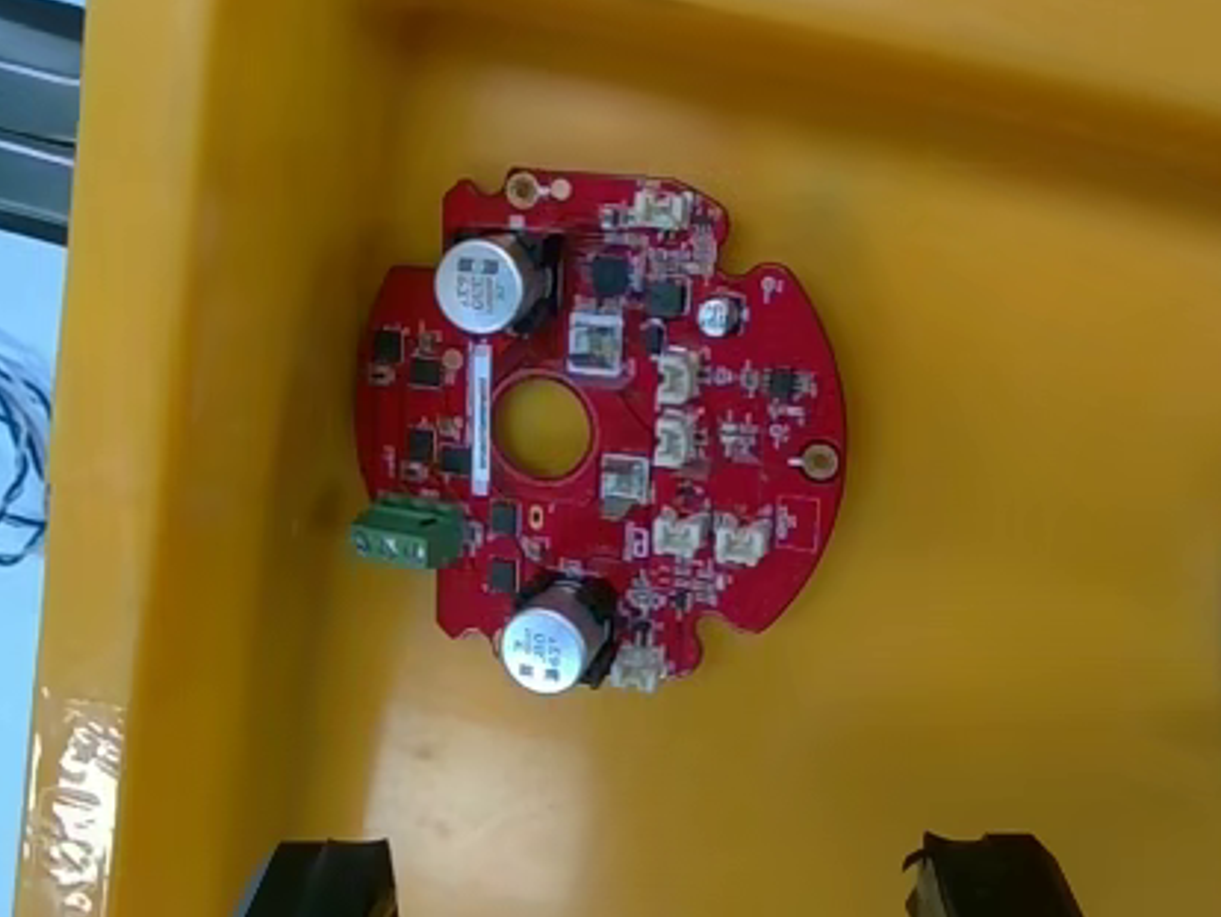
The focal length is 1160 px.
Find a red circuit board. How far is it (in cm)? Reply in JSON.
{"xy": [735, 479], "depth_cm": 20.2}
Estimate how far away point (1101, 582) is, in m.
0.213
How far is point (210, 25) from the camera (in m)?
0.148
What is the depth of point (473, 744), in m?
0.230
